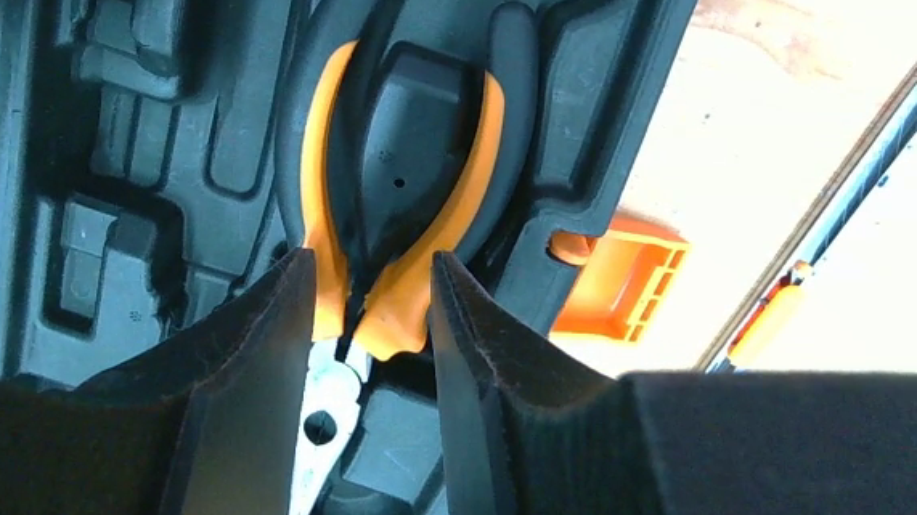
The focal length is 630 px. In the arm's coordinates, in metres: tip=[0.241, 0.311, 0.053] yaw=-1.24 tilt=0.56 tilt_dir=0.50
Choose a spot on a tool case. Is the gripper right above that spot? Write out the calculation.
Tool case: pixel (84, 169)
Spot straight below the gripper: (379, 244)
Error right in the picture ≈ -0.084 m
Error up in the picture ≈ 0.015 m
Picture right, in the arm's axes = (cos(yaw), sin(yaw)) = (cos(-1.24), sin(-1.24)) = (0.325, -0.946)
Picture up, in the arm's axes = (-sin(yaw), cos(yaw)) = (0.946, 0.325)
Move = error right × picture right + error up × picture up = -0.084 × (0.325, -0.946) + 0.015 × (0.946, 0.325) = (-0.013, 0.084) m
New position = tip + move = (0.241, 0.311) + (-0.013, 0.084) = (0.228, 0.395) m
Distance to move = √((-0.013)² + 0.084²) = 0.085 m
Lined up (within 0.02 m)? 0.085 ≥ 0.02, so no
